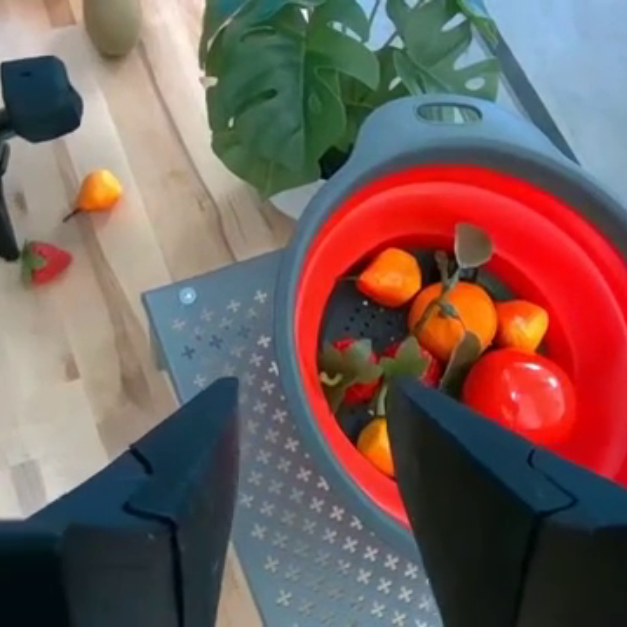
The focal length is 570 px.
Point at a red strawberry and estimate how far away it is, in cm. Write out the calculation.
Position in the image: (44, 260)
Opposite edges: (21, 263), (70, 263)
Apparent span = 70 − 21 = 49 px
True span ≈ 3.8 cm
Depth = focal length × true span / apparent span = 570 × 3.8 / 49 = 44.2 cm
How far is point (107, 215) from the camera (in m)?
0.462
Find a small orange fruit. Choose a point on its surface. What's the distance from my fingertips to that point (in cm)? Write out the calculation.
Where the fingertips would meet: pixel (327, 407), depth ≈ 10.9 cm
Small orange fruit: pixel (525, 319), depth ≈ 30.3 cm
Ahead = object depth − fingertip depth = 30.3 − 10.9 = 19.4 cm
Right of the fingertips ≈ 12.5 cm
Down from the fingertips ≈ -1.4 cm
Total distance = √(ahead² + right² + down²) = √(19.4² + 12.5² + (-1.4)²) = 23.1 cm
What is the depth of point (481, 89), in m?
0.329
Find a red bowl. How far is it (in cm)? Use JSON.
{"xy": [556, 262], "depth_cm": 30.0}
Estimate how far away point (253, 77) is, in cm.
30.5
